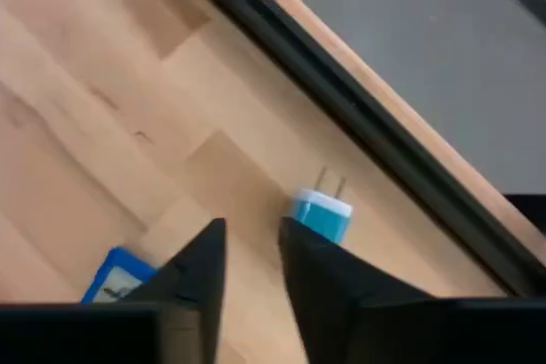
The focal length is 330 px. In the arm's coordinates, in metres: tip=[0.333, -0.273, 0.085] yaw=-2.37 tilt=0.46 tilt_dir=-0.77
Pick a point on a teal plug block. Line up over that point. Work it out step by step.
Teal plug block: pixel (321, 214)
Going straight down, the gripper lands at: (247, 224)
Offset right in the image ≈ 0.038 m
Offset up in the image ≈ 0.006 m
Image right, in the arm's axes = (cos(yaw), sin(yaw)) = (cos(-2.37), sin(-2.37)) = (-0.717, -0.697)
Image up, in the arm's axes = (-sin(yaw), cos(yaw)) = (0.697, -0.717)
Move = offset right · image right + offset up · image up = 0.038 · (-0.717, -0.697) + 0.006 · (0.697, -0.717) = (-0.023, -0.031) m
Target = tip + move = (0.333, -0.273) + (-0.023, -0.031) = (0.310, -0.304) m
Distance to move = √((-0.023)² + (-0.031)²) = 0.039 m
Already lined up (within 0.02 m)? 0.039 ≥ 0.02, so no
